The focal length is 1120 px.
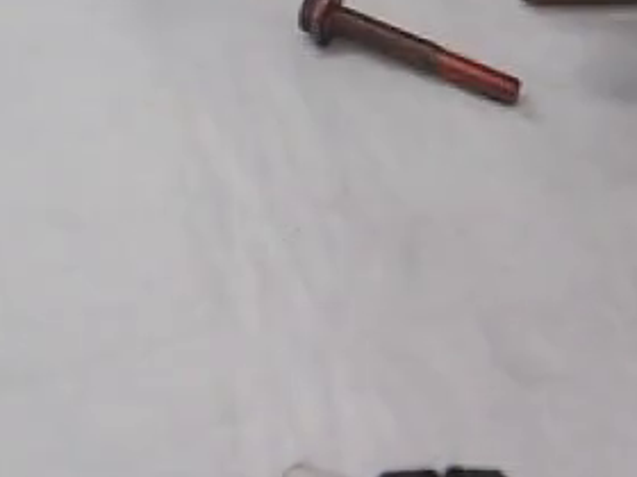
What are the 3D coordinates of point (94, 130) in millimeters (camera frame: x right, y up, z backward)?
(-65, 32, -340)

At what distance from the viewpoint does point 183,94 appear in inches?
13.88

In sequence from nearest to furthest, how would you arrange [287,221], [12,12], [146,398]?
[146,398] < [287,221] < [12,12]

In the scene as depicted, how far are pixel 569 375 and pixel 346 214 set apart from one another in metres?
0.079

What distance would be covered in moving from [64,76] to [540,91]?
15.0cm

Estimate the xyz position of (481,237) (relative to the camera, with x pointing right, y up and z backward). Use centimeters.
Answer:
(4.7, 0.0, -32.0)

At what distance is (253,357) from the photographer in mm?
288

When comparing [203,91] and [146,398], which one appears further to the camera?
[203,91]

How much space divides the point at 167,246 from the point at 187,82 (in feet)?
0.220

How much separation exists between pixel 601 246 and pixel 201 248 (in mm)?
114

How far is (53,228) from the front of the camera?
12.38 inches

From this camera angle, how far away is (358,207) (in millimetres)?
325

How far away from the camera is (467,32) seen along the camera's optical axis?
15.01 inches

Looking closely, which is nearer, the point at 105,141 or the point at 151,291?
the point at 151,291

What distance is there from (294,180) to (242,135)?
24 millimetres

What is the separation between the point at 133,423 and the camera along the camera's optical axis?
0.275 m

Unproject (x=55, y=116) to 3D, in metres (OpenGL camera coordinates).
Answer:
(-0.077, 0.036, -0.343)

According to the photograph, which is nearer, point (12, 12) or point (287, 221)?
point (287, 221)

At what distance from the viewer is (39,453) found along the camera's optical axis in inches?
10.59

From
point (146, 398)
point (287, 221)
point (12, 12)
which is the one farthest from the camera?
point (12, 12)

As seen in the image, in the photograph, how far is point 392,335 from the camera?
0.968 ft

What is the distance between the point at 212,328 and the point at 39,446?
0.051m

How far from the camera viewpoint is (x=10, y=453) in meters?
0.269
